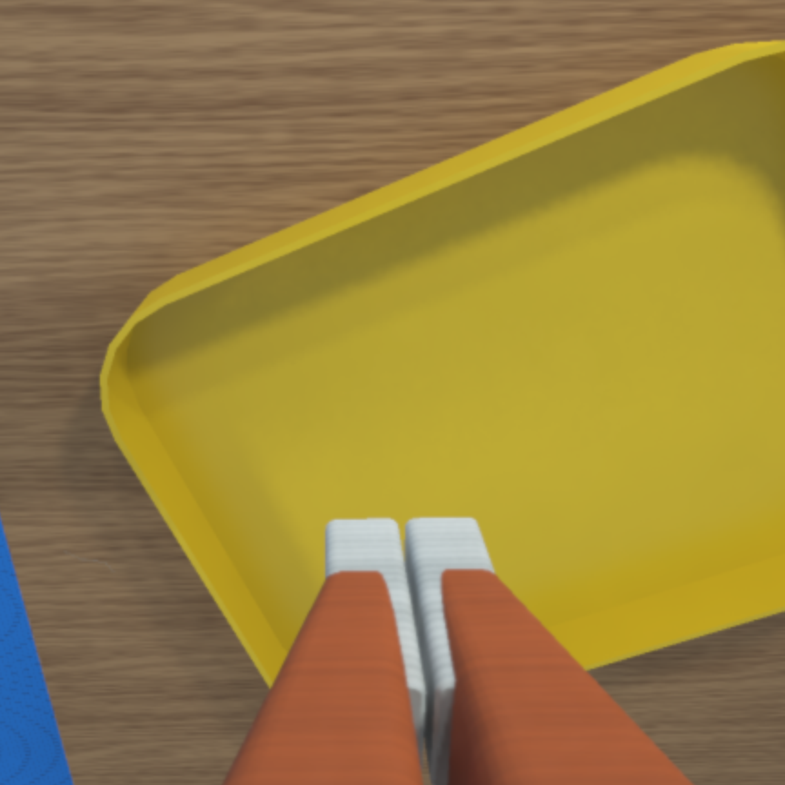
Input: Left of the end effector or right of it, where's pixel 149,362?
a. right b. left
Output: b
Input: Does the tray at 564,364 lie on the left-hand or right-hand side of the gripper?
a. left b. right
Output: b
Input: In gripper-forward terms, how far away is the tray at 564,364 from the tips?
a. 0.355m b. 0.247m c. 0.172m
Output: c
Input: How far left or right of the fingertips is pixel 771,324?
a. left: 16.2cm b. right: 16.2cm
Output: b
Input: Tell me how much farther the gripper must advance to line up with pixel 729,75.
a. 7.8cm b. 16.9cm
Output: b
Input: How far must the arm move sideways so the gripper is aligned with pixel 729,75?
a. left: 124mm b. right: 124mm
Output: b
